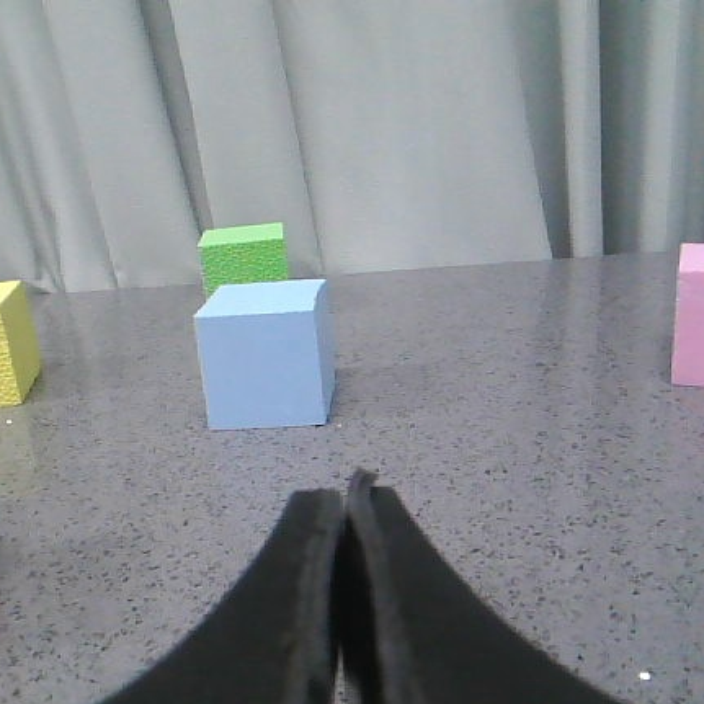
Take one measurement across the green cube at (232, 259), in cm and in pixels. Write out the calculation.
Actual size ≈ 5.7 cm
Endpoints: (204, 263), (285, 252)
Size in the image = √((285 - 204)² + (263 - 252)²) = 82 px
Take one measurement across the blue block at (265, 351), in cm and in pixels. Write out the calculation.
Actual size ≈ 7.9 cm
Endpoints: (261, 282), (270, 427)
Size in the image = √((270 - 261)² + (427 - 282)²) = 145 px
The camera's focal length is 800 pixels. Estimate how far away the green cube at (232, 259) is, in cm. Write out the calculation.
Depth = focal length × actual size / size in the image = 800 × 5.7 / 82 = 55.6 cm
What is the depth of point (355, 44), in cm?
65.0
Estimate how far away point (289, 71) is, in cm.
66.2
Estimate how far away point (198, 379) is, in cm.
48.2
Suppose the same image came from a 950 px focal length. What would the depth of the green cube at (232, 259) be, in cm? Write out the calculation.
Depth = focal length × actual size / size in the image = 950 × 5.7 / 82 = 66.0 cm
